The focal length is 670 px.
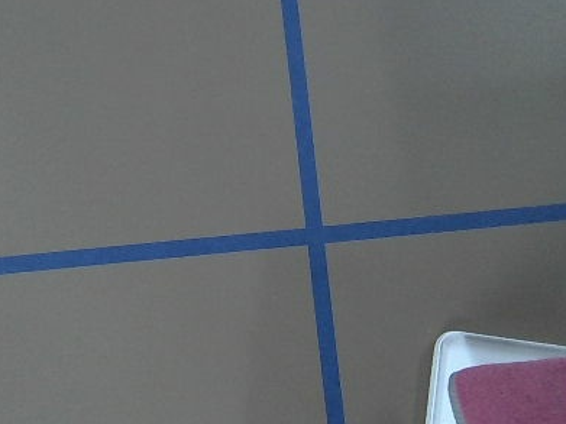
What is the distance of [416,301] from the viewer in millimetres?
395

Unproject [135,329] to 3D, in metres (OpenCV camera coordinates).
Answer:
(-0.084, 0.067, 0.375)

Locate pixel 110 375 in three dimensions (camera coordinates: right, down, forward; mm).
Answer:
(-97, 92, 370)

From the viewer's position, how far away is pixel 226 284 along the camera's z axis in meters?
0.385

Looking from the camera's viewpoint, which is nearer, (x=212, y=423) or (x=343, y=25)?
(x=212, y=423)

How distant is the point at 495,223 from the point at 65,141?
257mm

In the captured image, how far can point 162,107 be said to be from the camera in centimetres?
39.7

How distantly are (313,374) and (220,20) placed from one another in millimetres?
216

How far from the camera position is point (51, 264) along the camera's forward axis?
376 millimetres

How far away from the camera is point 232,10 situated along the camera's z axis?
41.1cm

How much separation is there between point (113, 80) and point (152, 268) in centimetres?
11.5

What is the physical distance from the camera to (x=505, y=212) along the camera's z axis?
409 millimetres

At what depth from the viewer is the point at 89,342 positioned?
1.217ft

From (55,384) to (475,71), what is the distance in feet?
1.009

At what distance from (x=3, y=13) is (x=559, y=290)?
1.201 feet

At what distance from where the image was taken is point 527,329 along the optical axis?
39.9 centimetres

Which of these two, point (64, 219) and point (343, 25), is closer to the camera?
point (64, 219)

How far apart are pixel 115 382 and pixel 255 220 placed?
0.401 feet

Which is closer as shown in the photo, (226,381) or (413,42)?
(226,381)

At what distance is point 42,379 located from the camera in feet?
1.198

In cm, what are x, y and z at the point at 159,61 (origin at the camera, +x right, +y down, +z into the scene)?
(-7.3, -9.0, 40.1)
